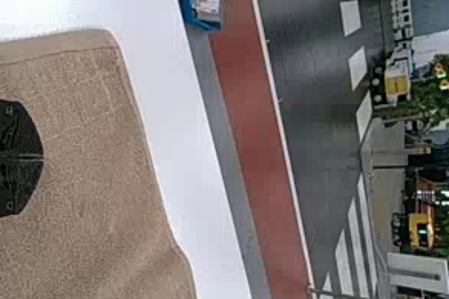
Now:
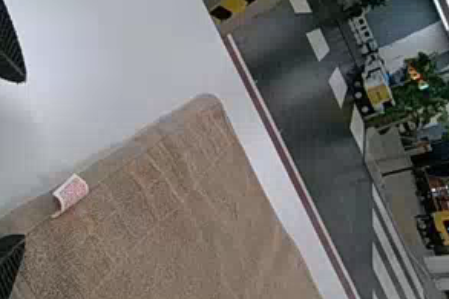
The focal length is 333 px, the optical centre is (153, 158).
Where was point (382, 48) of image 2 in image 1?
[417, 37]
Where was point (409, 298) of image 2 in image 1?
[361, 286]
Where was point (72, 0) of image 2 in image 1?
out of view
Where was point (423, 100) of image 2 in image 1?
[440, 101]
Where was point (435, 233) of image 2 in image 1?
[406, 233]
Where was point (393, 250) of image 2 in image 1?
[360, 240]
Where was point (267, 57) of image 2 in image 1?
[288, 19]
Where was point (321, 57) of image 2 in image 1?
[348, 32]
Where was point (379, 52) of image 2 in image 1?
[412, 41]
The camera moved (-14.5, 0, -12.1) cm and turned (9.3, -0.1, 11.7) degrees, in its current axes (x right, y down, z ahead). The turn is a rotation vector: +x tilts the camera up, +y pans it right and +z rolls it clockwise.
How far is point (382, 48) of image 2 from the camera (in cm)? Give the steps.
Same point in image 1: (417, 37)
Lens distortion: small
Corrected for the turn = (417, 37) rotated by (-9.3, 0.1, -11.7) degrees = (380, 47)
Disparity in x = 380 - 382 = -2 px, too small to triangulate
Depth: about 1296.0 cm
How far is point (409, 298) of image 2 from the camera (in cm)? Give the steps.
Same point in image 1: (361, 286)
Lens distortion: small
Corrected for the turn = (361, 286) rotated by (-9.3, 0.1, -11.7) degrees = (405, 303)
Disparity in y = 303 - 298 = 5 px, too small to triangulate
Depth: about 485.6 cm
